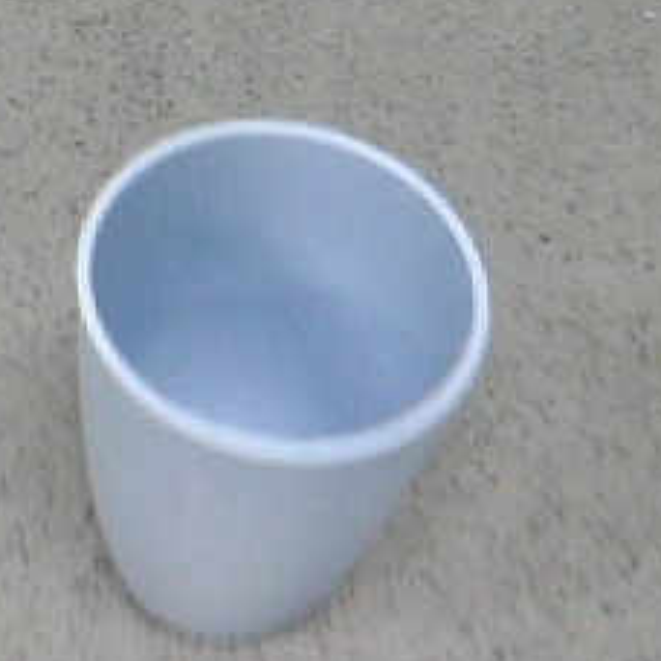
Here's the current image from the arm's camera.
Question: Tell me the width of the cup at (279, 285) in the real world. (Unit: centimetres) Answer in JSON.
Answer: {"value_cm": 7.2}

Question: Guess the length of the cup at (279, 285). (Unit: centimetres) Answer in JSON.
Answer: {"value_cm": 11.1}

